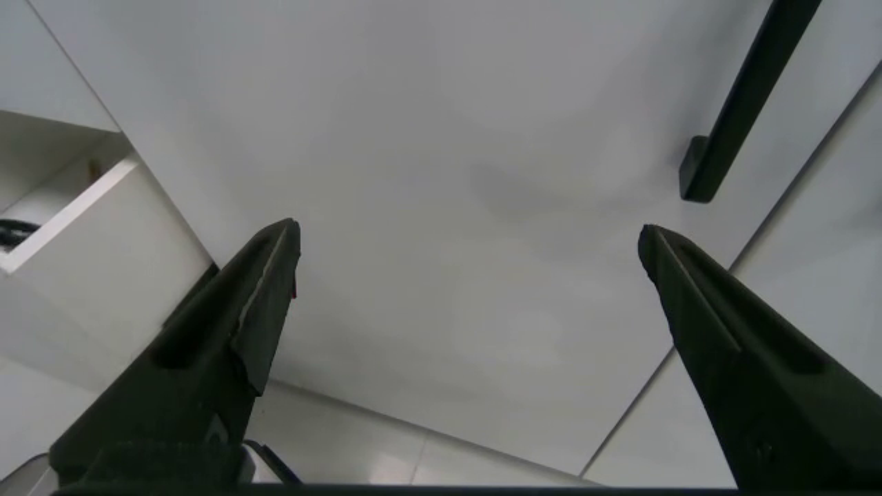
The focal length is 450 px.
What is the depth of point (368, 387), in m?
0.533
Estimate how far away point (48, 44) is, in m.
0.287
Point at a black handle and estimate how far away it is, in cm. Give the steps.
Location: (746, 95)
Edges: (730, 88), (763, 106)
Size in pixels = sqrt((763 - 730)**2 + (106 - 88)**2) = 38 px
Actual size ~ 1.3 cm
Distance from the camera = focal length * actual size / size in pixels = 450 * 1.3 / 38 = 15.4 cm
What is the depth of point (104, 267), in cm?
36.6
